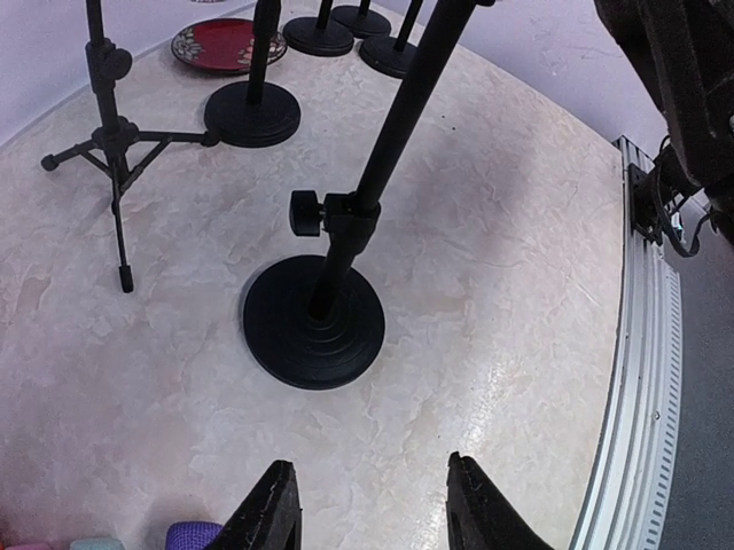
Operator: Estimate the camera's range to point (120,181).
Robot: About 31.0 centimetres.
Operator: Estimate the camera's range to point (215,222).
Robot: About 34.2 centimetres.
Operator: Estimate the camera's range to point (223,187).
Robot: About 36.4 centimetres.
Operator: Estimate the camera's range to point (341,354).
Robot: About 30.0 centimetres.
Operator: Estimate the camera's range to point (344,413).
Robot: About 29.1 centimetres.
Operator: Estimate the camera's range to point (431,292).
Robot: About 36.9 centimetres.
